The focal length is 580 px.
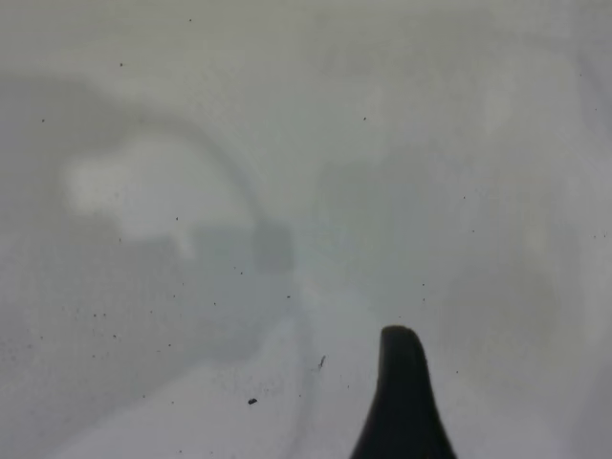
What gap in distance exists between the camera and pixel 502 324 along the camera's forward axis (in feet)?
1.043

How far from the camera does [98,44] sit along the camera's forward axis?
21.0 centimetres

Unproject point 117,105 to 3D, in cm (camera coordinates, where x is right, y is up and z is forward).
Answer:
(-7.1, 4.8, 21.5)

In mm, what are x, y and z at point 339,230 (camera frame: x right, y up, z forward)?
(12, 3, 263)

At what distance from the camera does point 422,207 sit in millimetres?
283

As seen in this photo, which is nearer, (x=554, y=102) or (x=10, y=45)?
(x=10, y=45)

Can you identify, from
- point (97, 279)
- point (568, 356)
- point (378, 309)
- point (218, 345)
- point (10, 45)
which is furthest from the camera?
point (568, 356)

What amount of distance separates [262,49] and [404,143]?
8.0 cm

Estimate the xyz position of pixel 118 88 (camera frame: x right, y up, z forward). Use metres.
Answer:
(-0.071, 0.054, 0.214)

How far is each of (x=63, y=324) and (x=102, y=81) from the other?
0.293ft

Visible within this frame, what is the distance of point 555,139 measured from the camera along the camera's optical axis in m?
0.318

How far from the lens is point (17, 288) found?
0.208 metres

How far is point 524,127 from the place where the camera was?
1.007 feet

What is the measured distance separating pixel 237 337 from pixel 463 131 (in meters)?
0.148

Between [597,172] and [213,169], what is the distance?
0.227 metres

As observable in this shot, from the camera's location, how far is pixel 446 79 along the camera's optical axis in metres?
0.280

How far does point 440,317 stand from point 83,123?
189mm

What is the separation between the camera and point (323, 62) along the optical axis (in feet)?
0.820

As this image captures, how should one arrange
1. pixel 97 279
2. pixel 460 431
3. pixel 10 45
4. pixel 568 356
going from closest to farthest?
pixel 10 45 < pixel 97 279 < pixel 460 431 < pixel 568 356

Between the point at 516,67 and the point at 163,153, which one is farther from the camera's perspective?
the point at 516,67

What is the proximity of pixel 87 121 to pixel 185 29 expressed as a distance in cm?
5.1

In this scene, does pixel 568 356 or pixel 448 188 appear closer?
pixel 448 188

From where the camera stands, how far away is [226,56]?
0.757 feet
